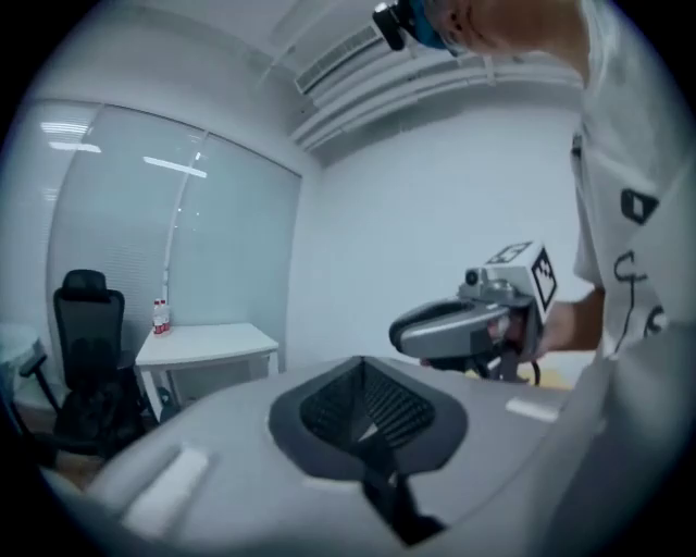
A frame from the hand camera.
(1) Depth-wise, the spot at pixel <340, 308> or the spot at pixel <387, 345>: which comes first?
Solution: spot at pixel <387, 345>
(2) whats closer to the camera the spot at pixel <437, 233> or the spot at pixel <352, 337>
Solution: spot at pixel <437, 233>
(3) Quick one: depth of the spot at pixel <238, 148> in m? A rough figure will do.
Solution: 1.02
